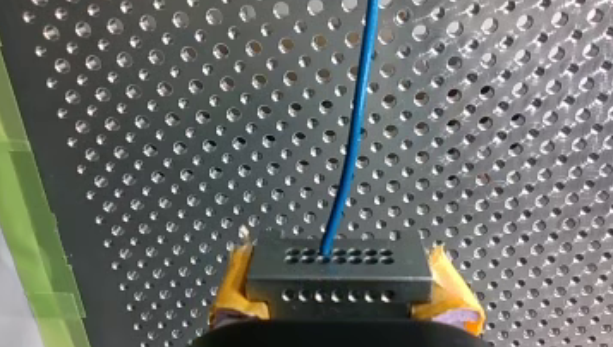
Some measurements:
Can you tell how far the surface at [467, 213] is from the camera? Roughly 35.7 cm from the viewpoint.
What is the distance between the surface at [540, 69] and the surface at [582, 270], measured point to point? I get 15.8 cm.
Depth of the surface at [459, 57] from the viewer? Depth: 31.1 cm.
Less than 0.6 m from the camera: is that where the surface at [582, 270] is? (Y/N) Y.
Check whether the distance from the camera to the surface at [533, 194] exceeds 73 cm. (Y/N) N.
